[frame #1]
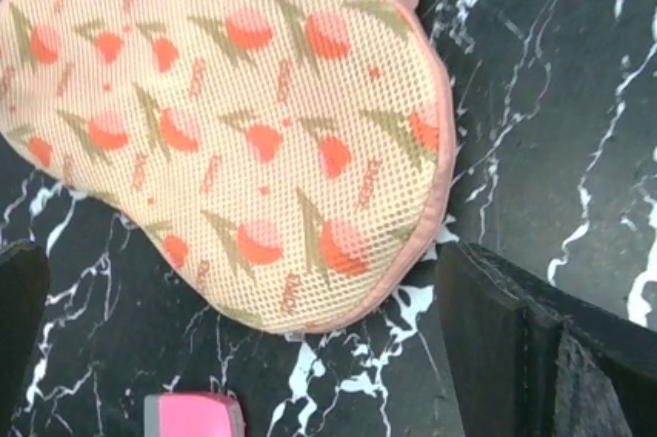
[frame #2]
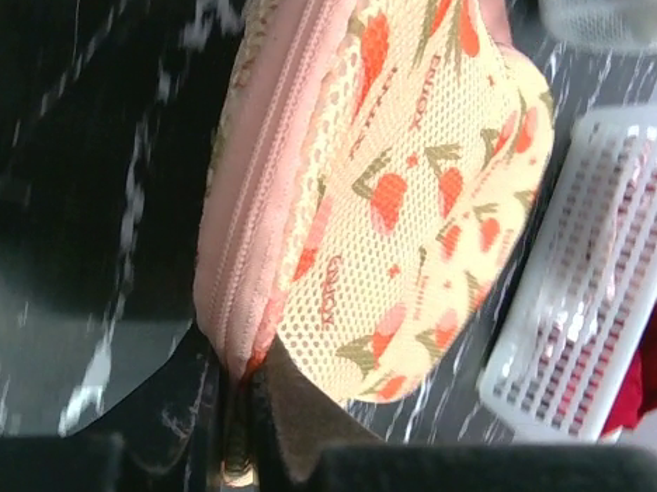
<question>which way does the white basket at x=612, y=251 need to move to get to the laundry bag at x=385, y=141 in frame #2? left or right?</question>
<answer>left</answer>
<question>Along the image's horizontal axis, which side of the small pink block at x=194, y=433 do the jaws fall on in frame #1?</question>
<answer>right</answer>
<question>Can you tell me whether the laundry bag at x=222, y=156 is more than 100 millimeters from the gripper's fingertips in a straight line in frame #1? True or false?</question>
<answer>true</answer>
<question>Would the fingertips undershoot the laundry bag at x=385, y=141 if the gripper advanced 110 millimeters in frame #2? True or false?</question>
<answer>false</answer>
